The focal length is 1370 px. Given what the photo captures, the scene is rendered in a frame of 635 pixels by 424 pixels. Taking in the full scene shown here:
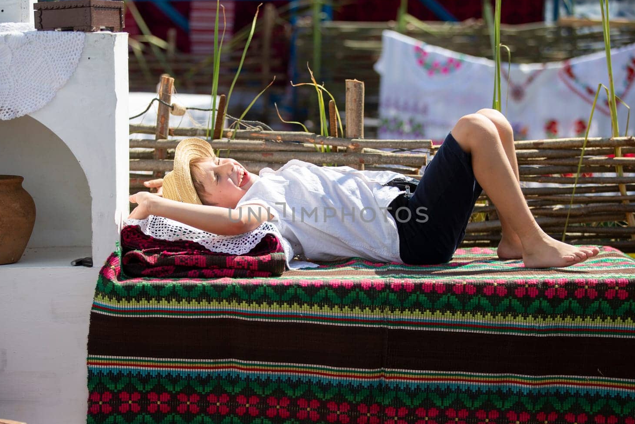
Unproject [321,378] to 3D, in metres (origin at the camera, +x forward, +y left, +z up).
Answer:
(4.94, -0.01, -0.60)

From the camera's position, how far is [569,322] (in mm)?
4892

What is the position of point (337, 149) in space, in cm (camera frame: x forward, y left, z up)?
(757, -11, 35)

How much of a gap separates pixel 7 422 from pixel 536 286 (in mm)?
1907

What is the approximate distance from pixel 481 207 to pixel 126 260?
9.29ft

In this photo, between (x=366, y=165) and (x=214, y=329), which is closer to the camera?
(x=214, y=329)

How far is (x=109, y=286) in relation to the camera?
4962 mm

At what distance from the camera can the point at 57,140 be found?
670cm

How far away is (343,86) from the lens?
15.1 meters

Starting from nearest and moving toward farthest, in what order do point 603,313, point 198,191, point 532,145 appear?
point 603,313 < point 198,191 < point 532,145

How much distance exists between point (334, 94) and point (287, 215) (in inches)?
385

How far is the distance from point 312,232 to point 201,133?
2.19m

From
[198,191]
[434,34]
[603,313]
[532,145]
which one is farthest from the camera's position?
[434,34]

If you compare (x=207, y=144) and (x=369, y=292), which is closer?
(x=369, y=292)

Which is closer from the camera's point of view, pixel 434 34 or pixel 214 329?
pixel 214 329

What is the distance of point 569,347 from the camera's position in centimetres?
492

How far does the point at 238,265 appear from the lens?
5166 millimetres

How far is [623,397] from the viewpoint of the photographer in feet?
16.0

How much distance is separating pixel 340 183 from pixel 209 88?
34.0 feet

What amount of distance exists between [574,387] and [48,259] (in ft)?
7.70

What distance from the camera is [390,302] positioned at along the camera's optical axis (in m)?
4.91

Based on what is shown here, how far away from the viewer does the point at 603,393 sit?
4.90 meters

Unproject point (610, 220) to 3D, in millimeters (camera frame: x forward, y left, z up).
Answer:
(7653, -1635, -45)
